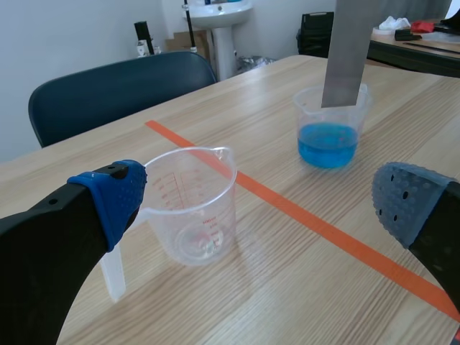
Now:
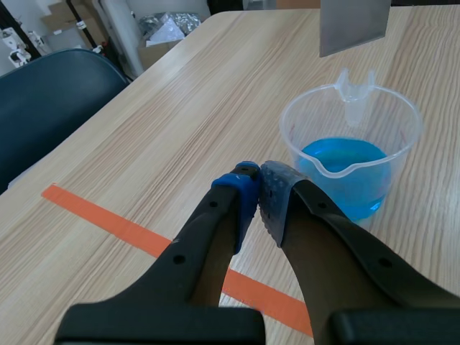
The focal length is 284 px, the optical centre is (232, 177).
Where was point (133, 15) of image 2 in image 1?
[235, 53]
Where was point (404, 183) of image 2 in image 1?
[369, 160]
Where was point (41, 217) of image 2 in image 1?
[141, 132]
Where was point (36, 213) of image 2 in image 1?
[139, 130]
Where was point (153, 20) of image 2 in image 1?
[249, 60]
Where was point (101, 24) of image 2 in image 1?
[208, 54]
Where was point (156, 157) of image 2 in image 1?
[220, 120]
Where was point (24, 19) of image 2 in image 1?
[155, 37]
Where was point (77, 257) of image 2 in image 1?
[157, 152]
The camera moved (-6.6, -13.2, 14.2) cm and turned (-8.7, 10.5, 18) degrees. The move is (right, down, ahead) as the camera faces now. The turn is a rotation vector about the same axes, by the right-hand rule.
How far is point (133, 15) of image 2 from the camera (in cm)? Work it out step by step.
In image 1: (235, 53)
Lens distortion: small
Without the rotation = (235, 53) rotated by (8.7, -10.5, -18) degrees = (131, 8)
Disparity in y = 8 − 15 = -7 px, too small to triangulate
Depth by eye ≈ 219.2 cm
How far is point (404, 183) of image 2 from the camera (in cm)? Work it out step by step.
In image 1: (369, 160)
Lens distortion: small
Without the rotation = (369, 160) rotated by (8.7, -10.5, -18) degrees = (295, 87)
Disparity in x = 295 − 404 = -109 px
Pixels from centre = 295 − 232 = 63 px
Depth = (focal length × move right − pixels from centre × move ahead) ÷ disparity = (284 × (-6.6) − 63 × 14.2) ÷ (-109) = (-1874.4 − 894.6) ÷ (-109) = -2769 ÷ (-109) = 25.4 cm
